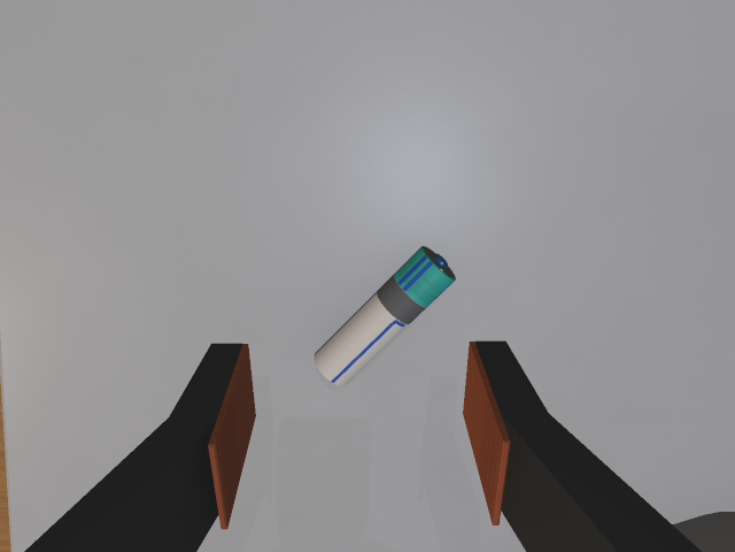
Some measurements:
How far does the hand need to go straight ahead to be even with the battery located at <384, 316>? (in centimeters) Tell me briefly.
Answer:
Approximately 3.0 cm.
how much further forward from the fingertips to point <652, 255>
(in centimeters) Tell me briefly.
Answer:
Approx. 4.5 cm.
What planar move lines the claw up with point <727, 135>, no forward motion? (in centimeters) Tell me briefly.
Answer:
10.7 cm to the right and 5.1 cm up, roughly.
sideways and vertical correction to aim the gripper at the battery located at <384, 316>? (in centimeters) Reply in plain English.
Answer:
0.7 cm to the right and 0.1 cm up in the gripper's own frame.
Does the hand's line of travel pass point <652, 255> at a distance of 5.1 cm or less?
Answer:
Nope
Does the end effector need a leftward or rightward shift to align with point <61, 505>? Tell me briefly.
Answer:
Hmm, left.
